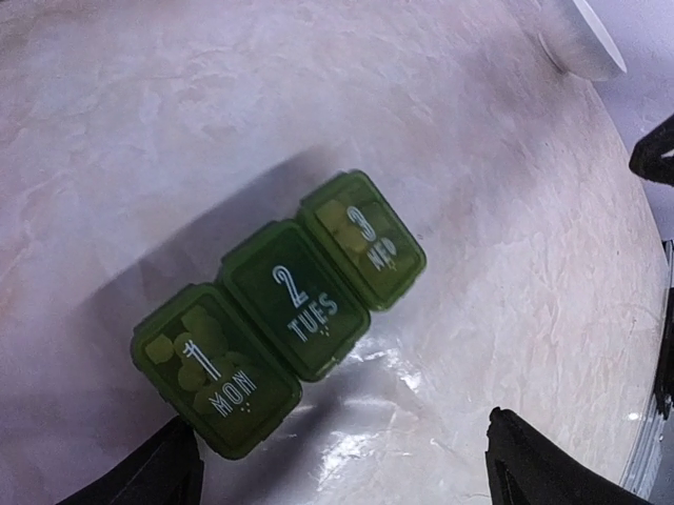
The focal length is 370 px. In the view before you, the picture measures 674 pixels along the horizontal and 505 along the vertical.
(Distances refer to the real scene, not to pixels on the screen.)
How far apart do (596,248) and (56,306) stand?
34.0 centimetres

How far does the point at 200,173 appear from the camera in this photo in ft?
0.381

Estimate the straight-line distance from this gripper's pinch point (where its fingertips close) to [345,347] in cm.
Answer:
2.5

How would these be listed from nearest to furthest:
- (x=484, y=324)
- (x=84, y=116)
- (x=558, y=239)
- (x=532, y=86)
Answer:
(x=84, y=116), (x=484, y=324), (x=558, y=239), (x=532, y=86)

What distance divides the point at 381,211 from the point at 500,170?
123 millimetres

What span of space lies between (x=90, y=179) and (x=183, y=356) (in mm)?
65

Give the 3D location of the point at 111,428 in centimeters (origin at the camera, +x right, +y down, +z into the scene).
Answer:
(-6.6, 5.1, 8.6)

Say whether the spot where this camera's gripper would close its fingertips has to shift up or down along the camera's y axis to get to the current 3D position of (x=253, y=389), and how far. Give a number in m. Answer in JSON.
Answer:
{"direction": "up", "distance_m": 0.017}

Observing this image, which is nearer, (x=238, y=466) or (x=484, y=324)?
(x=238, y=466)

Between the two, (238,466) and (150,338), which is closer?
(150,338)

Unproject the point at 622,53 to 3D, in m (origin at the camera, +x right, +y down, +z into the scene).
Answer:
(0.417, -0.294, 0.377)

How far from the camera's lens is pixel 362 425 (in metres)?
0.125

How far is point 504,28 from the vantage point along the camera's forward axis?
269 millimetres

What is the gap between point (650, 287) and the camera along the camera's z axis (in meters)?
0.335

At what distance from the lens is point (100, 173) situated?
99 mm

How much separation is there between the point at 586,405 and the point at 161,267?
26.9cm

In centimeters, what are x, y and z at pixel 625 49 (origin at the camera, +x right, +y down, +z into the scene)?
(41.9, -29.7, 37.2)

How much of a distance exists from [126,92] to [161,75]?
15mm

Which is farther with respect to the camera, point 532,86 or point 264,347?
point 532,86

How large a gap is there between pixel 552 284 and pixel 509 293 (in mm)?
50

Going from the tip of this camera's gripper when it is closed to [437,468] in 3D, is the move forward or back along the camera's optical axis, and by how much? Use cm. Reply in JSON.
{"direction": "forward", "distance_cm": 4.2}

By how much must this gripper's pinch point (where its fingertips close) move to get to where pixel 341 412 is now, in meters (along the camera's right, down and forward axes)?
(0.000, 0.005, 0.028)

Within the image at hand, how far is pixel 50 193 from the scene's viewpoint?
0.295 feet

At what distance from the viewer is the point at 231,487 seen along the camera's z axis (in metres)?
0.098

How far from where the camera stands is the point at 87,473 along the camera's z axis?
3.07 inches

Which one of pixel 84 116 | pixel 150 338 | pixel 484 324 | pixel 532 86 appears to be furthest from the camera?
pixel 532 86

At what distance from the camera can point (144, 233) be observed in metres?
0.104
